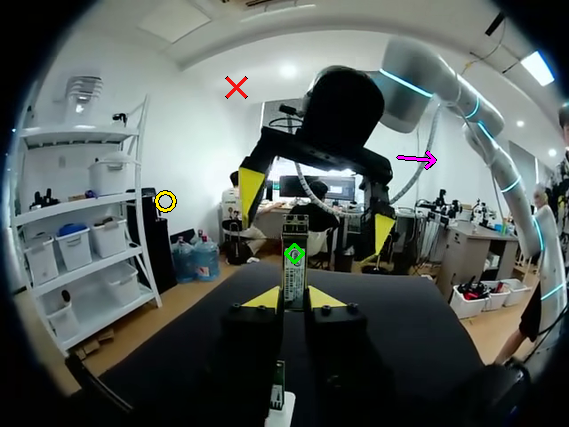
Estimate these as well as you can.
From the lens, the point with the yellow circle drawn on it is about 5.9 feet away.
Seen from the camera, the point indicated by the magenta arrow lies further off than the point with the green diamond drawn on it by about 7.1 feet.
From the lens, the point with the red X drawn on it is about 7.5 feet away.
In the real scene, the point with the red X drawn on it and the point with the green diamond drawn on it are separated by 10.1 feet, point to point.
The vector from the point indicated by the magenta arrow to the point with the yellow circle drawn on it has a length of 12.7 feet.
